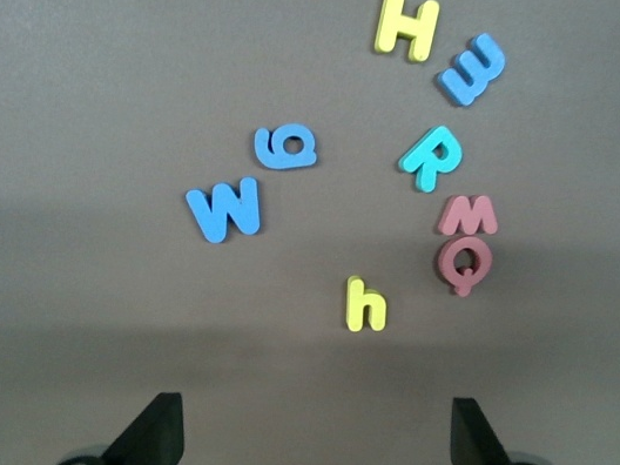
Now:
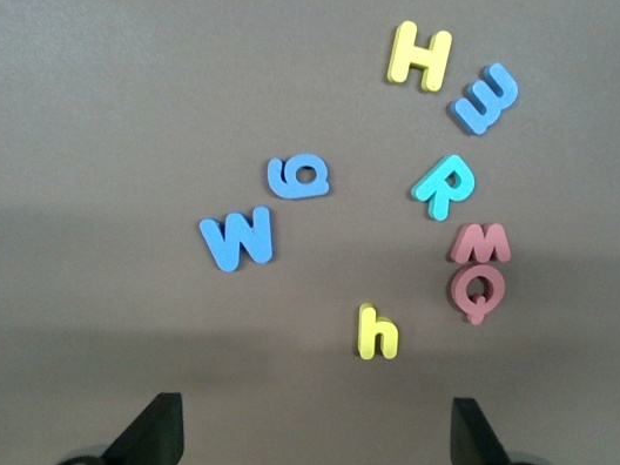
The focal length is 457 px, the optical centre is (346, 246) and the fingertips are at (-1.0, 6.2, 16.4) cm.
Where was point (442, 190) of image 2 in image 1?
[429, 162]
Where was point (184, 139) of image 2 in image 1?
[170, 108]
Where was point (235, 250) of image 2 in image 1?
[222, 221]
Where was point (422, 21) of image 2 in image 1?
out of view
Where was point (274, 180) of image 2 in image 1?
[261, 150]
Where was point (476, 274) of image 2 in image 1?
[463, 246]
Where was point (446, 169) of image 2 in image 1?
[434, 140]
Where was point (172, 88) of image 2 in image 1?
[156, 56]
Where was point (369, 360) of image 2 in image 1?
[358, 332]
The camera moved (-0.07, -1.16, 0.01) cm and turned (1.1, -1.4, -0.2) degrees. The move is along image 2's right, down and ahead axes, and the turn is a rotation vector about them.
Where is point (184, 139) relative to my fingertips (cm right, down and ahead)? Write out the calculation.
Match in image 1: (170, 108)
Lens distortion: small
Corrected for the turn = (170, 108) rotated by (-1.1, 1.4, 0.2) degrees = (184, 118)
Parallax in y = 118 - 139 = -21 px
Pixels from centre = 118 - 246 = -128 px
Depth = (focal length * move down - pixels from centre * move ahead) / parallax = (457 * (-1.16) - (-128) * 0.01) / (-21) = (-530.12 - (-1.28)) / (-21) = -528.84 / (-21) = 25.2 cm
Right of the camera = (x - centre x) * depth / focal length = (184 - 346) * 25.2 / 457 = -8.9 cm
Down from the camera = (y - centre y) * depth / focal length = (139 - 246) * 25.2 / 457 = -5.9 cm
Offset = (right, down, depth) - fingertips = (-8.9, -5.9, 25.2) - (-1.0, 6.2, 16.4) = (-7.9, -12.1, 8.8) cm
Would the fingertips close on that exact spot? no
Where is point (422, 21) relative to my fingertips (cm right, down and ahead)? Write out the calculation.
Match in image 1: out of view, so can't triangulate
Depth by eye ~ 25.1 cm
Right of the camera = (x - centre x) * depth / focal length = (422 - 346) * 25.1 / 457 = 4.2 cm
Down from the camera = (y - centre y) * depth / focal length = (21 - 246) * 25.1 / 457 = -12.4 cm
Offset = (right, down, depth) - fingertips = (4.2, -12.4, 25.1) - (-1.0, 6.2, 16.4) = (5.2, -18.6, 8.7) cm
Would the fingertips close on that exact spot? no
